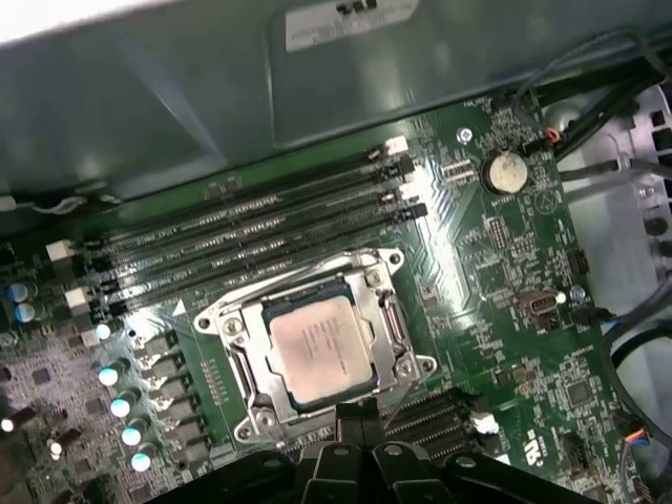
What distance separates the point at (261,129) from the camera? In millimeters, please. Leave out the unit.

152

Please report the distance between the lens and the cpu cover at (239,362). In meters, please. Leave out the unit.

0.191

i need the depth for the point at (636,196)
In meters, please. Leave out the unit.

0.233

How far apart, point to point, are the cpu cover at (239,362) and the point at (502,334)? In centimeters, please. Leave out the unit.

13.1

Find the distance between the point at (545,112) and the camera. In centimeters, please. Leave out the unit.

22.8

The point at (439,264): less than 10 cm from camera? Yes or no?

no

